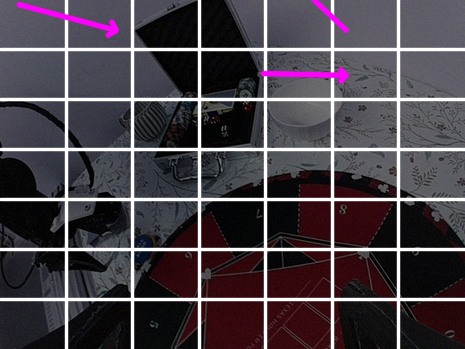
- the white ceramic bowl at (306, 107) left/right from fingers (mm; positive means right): 121
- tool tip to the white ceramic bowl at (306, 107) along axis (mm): 337
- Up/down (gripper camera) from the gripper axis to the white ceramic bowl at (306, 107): up
